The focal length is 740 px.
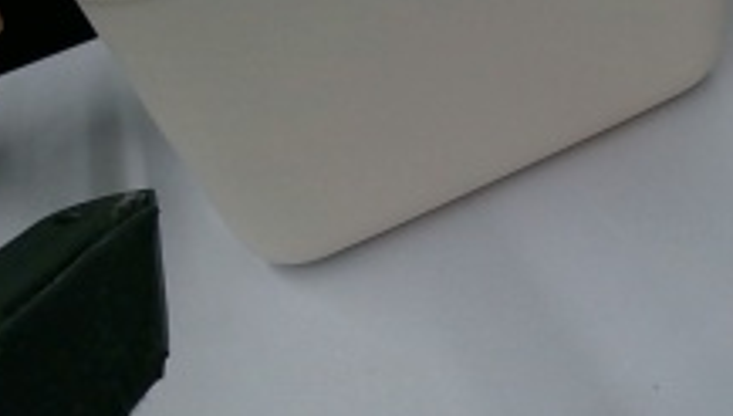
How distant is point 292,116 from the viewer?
0.260 meters

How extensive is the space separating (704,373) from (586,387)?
4.0cm

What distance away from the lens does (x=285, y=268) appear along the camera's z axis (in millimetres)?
330

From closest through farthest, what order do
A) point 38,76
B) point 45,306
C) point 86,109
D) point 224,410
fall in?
point 45,306
point 224,410
point 86,109
point 38,76

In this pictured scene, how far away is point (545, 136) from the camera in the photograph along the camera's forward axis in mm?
305

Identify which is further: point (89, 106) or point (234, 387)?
point (89, 106)

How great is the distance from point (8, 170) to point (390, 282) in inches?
10.30

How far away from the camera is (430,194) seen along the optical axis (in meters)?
0.305

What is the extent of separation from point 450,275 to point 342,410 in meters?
0.068

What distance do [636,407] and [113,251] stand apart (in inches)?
8.13

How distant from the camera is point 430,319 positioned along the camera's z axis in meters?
0.289

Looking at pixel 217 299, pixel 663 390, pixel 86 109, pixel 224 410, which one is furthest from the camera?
pixel 86 109

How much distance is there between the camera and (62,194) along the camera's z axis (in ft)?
1.366

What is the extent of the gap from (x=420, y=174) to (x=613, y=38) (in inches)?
3.72

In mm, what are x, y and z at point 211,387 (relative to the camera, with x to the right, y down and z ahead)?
(-60, 70, 301)

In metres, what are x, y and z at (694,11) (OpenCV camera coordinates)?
(0.136, -0.081, 0.287)

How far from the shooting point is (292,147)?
0.270m

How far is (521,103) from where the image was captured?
0.288 metres

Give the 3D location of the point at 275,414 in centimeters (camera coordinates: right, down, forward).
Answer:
(-3.3, 7.6, 28.3)

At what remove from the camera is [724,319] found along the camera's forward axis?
0.250 metres

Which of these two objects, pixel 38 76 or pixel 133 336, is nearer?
pixel 133 336

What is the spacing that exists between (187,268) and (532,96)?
175mm

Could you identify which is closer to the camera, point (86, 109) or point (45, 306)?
point (45, 306)
